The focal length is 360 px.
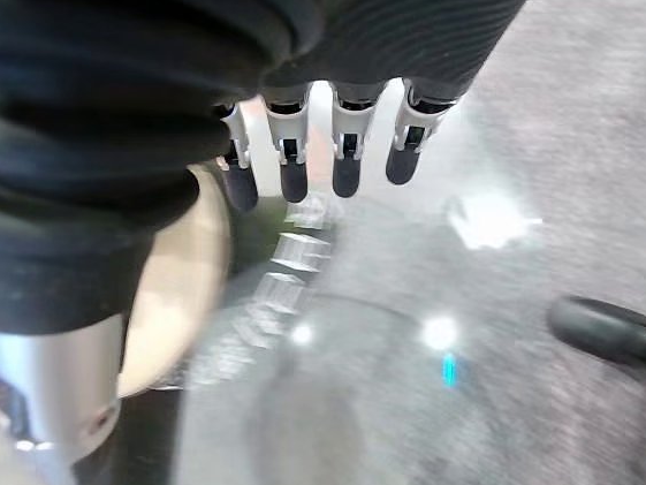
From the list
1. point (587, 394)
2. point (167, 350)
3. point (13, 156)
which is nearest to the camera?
point (13, 156)

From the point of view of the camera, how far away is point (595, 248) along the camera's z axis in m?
0.531

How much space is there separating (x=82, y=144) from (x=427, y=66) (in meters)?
0.074

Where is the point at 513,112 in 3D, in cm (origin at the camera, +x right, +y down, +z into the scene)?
(29.3, -19.9, 60.0)

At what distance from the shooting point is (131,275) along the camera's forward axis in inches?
2.32

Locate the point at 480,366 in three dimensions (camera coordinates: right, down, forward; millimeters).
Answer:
(233, 185, 541)

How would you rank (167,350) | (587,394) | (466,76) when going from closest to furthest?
(466,76)
(167,350)
(587,394)

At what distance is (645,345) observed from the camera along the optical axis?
44.7 cm

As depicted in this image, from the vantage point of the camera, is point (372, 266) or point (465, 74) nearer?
point (465, 74)

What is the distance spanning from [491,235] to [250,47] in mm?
576

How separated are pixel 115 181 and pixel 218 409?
2.347 ft

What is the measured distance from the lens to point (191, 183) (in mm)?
68

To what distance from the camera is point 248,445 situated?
63.6 centimetres

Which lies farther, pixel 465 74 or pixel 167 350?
pixel 167 350

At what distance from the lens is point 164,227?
0.205 feet

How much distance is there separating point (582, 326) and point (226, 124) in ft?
1.869

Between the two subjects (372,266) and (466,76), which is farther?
(372,266)

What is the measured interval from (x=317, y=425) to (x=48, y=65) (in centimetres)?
65.2

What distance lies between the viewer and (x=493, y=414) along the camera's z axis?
0.526m

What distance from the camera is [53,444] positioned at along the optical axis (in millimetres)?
59

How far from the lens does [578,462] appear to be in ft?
1.611

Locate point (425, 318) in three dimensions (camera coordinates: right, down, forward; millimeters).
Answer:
(161, 121, 575)

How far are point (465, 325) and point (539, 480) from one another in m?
0.230
